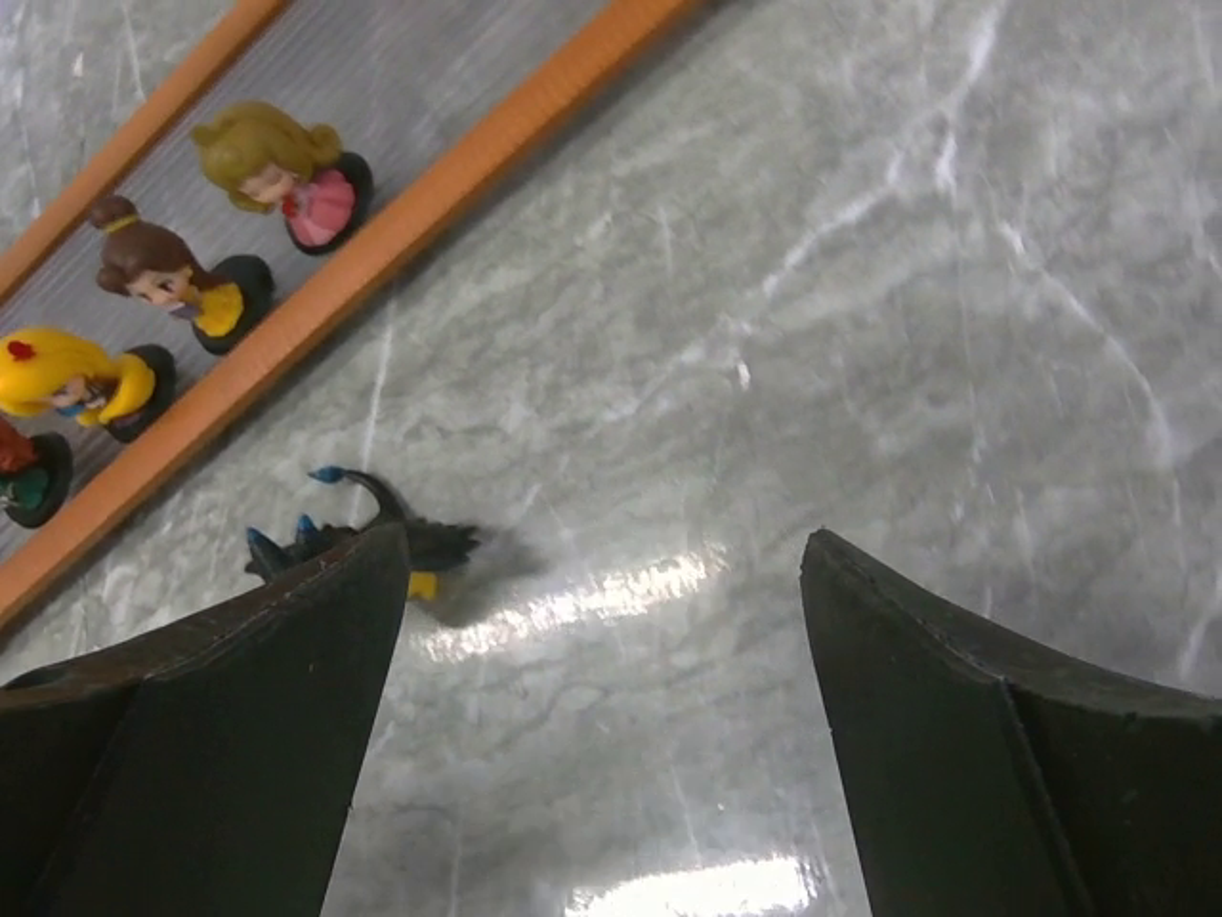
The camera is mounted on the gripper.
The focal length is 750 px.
Determine the physical width of the toy located at 270,161.
=> Approx. 40 millimetres
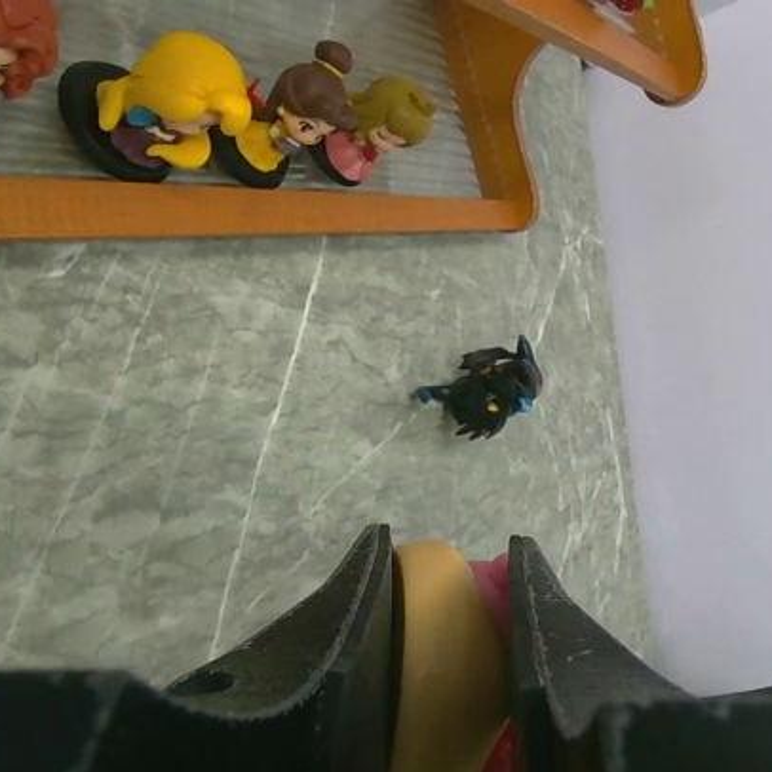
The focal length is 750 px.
Determine the physical width of the yellow-haired figurine located at 141,122.
=> Approx. 39 millimetres
